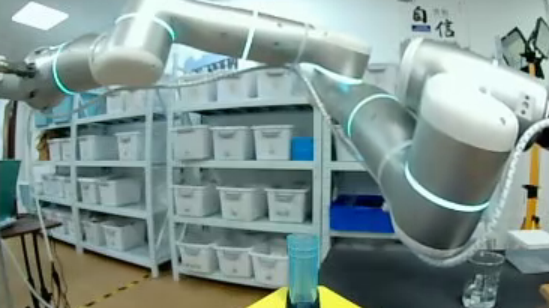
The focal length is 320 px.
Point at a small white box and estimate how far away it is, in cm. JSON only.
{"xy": [233, 143], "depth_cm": 215.5}
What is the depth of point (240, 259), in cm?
213.2
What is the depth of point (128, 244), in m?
2.591
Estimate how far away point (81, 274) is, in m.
2.150
